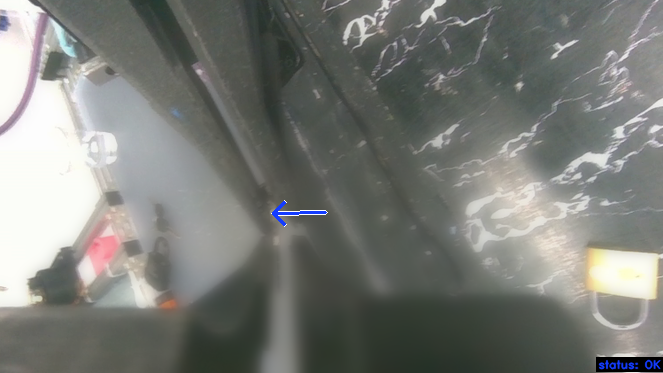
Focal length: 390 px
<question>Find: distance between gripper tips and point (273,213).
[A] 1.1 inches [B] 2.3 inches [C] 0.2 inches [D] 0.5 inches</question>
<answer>A</answer>
